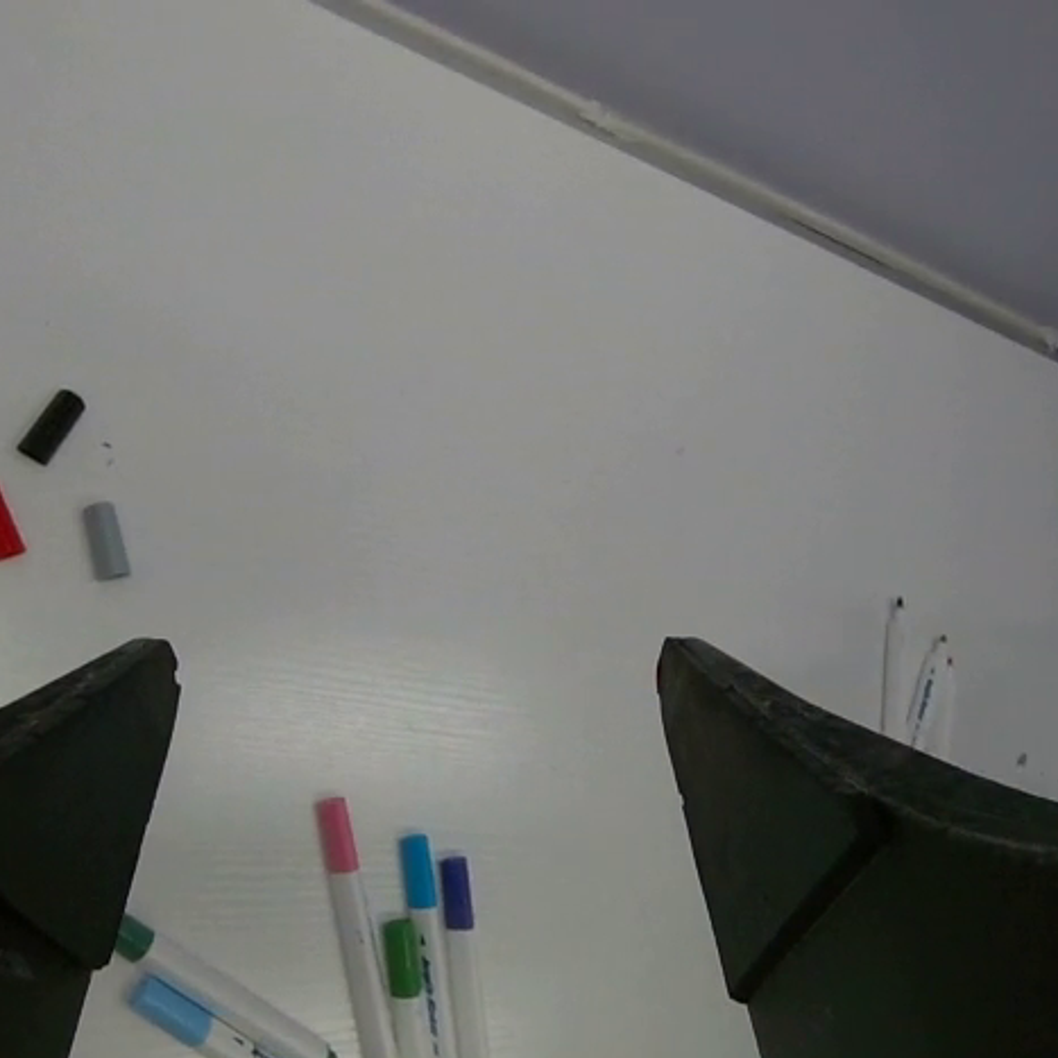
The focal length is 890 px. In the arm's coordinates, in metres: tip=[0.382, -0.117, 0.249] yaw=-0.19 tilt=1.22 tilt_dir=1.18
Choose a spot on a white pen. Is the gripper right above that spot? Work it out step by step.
White pen: pixel (467, 984)
Where the gripper would land: (149, 746)
Offset right in the image ~ 0.145 m
Offset up in the image ~ -0.098 m
Image right, in the arm's axes = (cos(yaw), sin(yaw)) = (cos(-0.19), sin(-0.19)) = (0.982, -0.189)
Image up, in the arm's axes = (-sin(yaw), cos(yaw)) = (0.189, 0.982)
Move = offset right * image right + offset up * image up = 0.145 * (0.982, -0.189) + (-0.098) * (0.189, 0.982) = (0.124, -0.124) m
Target = tip + move = (0.382, -0.117) + (0.124, -0.124) = (0.506, -0.241) m
Distance to move = sqrt(0.124**2 + (-0.124)**2) = 0.175 m
Lined up (within 0.02 m)? 0.175 >= 0.02, so no
